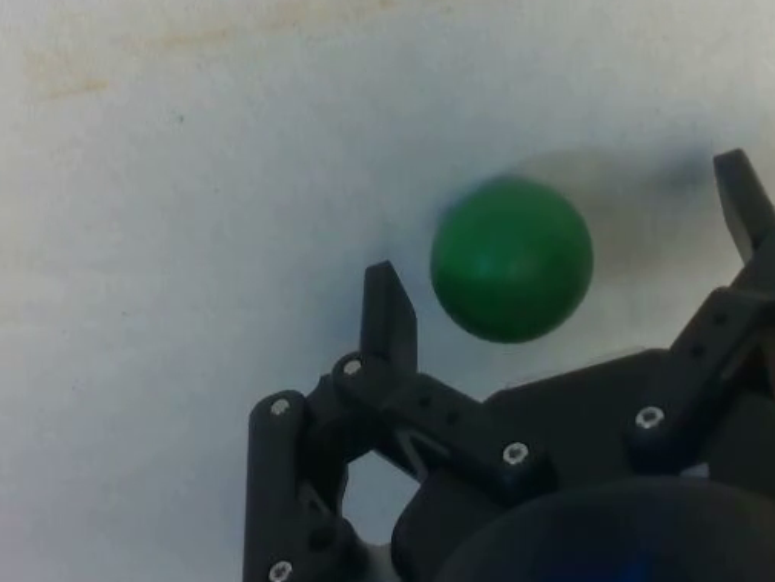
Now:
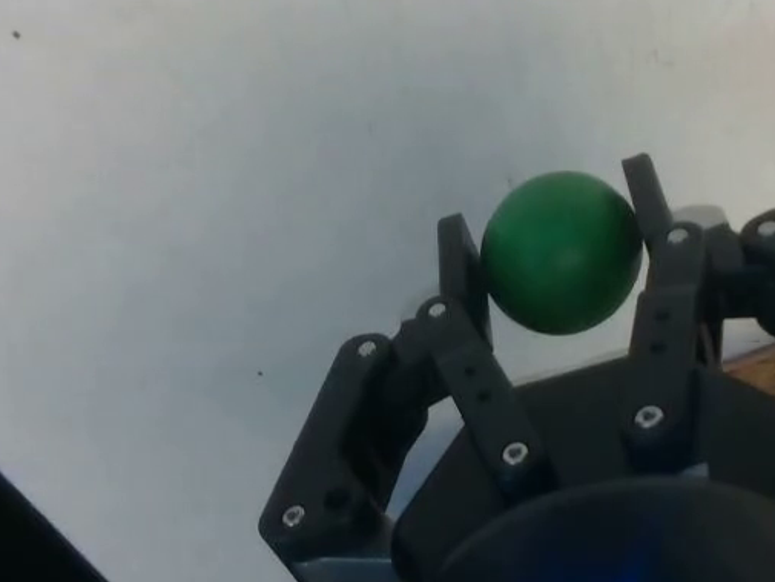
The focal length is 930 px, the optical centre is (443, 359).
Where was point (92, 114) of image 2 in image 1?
[70, 431]
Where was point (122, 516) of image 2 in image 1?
out of view
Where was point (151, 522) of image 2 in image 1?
out of view
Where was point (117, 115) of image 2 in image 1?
[97, 432]
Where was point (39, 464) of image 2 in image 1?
out of view
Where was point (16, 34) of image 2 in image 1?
out of view
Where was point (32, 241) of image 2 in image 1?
[2, 536]
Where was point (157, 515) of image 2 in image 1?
out of view
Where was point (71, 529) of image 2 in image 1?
out of view
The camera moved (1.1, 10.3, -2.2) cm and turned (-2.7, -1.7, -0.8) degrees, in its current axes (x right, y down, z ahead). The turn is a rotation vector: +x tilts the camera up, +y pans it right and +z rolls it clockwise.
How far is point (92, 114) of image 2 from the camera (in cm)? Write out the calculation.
In image 1: (70, 431)
Lens distortion: small
Without the rotation = (70, 431) rotated by (2.7, 1.7, 0.8) degrees = (102, 382)
Parallax in y = 382 - 114 = 268 px
Pixels from centre = 382 - 359 = 23 px
Depth = (focal length * move down - pixels from centre * move ahead) / parallax = (930 * 10.3 - 23 * (-2.2)) / 268 = (9579 - (-50.6)) / 268 = 9629.6 / 268 = 35.9 cm
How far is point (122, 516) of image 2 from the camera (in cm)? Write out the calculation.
In image 1: out of view, so can't triangulate
Depth by eye ≈ 55.6 cm
